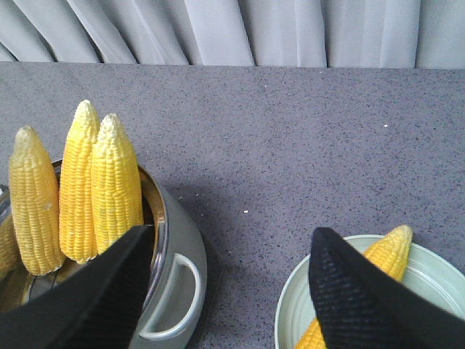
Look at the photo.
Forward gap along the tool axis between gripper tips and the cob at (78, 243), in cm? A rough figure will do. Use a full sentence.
For the fingertips to be even with the cob at (78, 243), the arm must advance 24 cm.

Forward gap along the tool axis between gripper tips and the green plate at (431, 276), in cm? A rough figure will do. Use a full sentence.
For the fingertips to be even with the green plate at (431, 276), the arm must advance 19 cm.

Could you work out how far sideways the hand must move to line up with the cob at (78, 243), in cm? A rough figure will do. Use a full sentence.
The side-to-side move that centers the gripper on the cob at (78, 243) is 16 cm to the left.

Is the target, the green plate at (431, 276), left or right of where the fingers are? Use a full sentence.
With respect to the fingers, the green plate at (431, 276) is located on the right.

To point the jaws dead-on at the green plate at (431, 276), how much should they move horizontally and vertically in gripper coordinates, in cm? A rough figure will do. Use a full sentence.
The alignment correction needed for the green plate at (431, 276) in the tool frame is 20 cm to the right and 16 cm down.

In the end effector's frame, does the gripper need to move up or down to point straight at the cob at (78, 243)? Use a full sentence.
In the gripper's frame, the vertical direction toward the cob at (78, 243) is down.

